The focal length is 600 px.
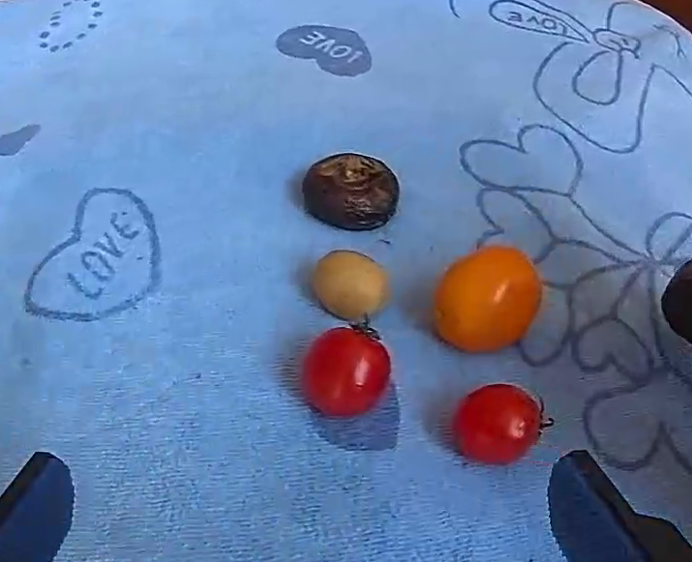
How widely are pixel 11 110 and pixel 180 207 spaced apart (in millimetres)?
165

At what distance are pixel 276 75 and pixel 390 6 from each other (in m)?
0.158

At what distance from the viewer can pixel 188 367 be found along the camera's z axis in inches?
8.04

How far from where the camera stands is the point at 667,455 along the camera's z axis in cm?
18.7

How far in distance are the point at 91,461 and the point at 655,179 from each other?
0.317 meters

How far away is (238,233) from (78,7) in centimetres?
31.5

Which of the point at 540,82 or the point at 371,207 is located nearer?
the point at 371,207

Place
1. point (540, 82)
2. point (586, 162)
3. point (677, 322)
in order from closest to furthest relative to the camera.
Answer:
point (677, 322) → point (586, 162) → point (540, 82)

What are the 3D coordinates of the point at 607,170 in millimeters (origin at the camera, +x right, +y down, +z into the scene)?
(147, -62, 308)

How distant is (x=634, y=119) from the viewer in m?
0.350

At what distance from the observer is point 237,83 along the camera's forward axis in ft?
1.145

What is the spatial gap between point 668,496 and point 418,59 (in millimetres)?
316

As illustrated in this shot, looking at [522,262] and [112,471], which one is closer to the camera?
[112,471]

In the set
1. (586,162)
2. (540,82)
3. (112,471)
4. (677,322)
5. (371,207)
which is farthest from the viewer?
(540,82)

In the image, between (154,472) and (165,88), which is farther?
(165,88)

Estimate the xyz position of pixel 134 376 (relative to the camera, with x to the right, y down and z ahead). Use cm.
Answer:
(-7.4, 3.4, 19.9)

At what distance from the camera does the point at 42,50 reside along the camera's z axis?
0.386 metres

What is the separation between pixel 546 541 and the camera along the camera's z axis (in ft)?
0.542

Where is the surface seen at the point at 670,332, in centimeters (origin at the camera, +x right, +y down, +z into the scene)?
(14.0, 2.1, 22.8)

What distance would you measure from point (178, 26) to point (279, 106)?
0.476 ft

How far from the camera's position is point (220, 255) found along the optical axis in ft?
0.804

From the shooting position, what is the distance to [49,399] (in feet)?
0.616

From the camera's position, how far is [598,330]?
0.747 feet
